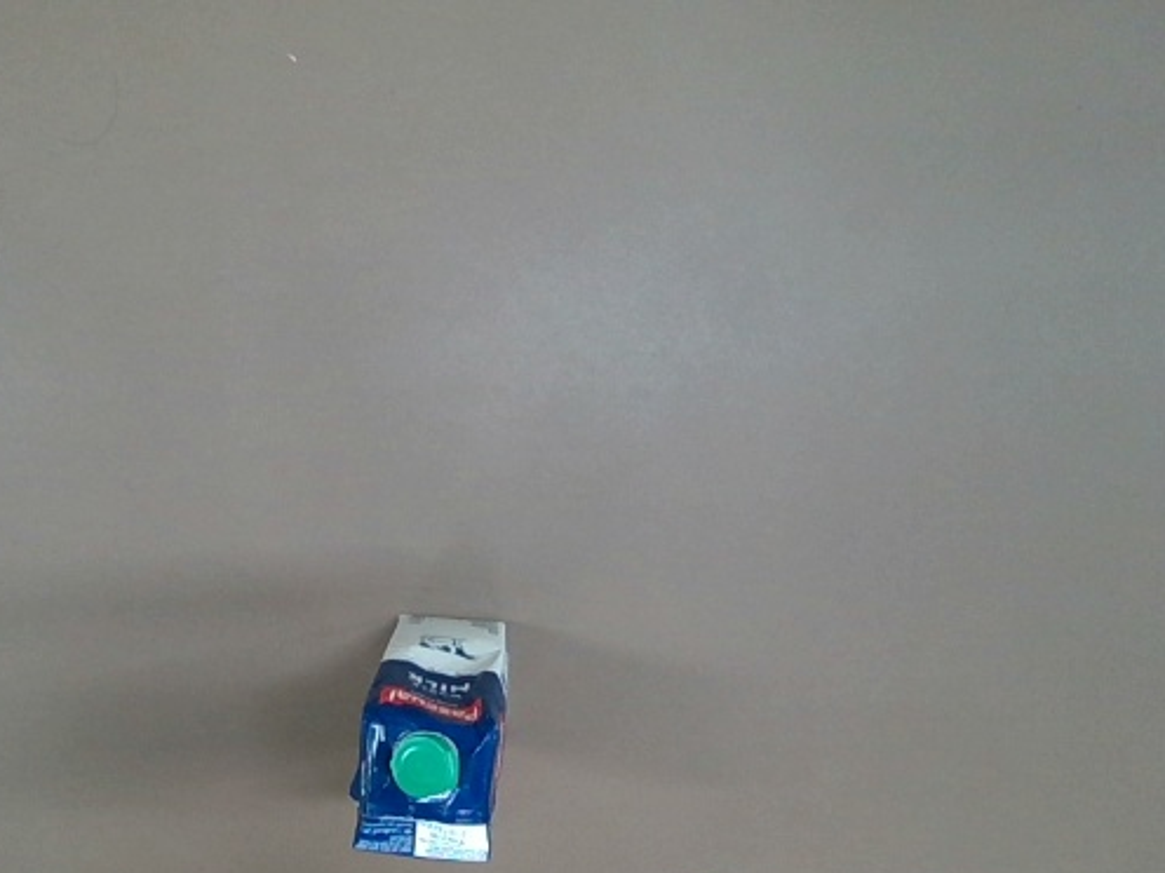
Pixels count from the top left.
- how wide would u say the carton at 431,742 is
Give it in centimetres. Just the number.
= 7.0
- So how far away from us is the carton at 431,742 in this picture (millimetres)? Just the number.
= 445
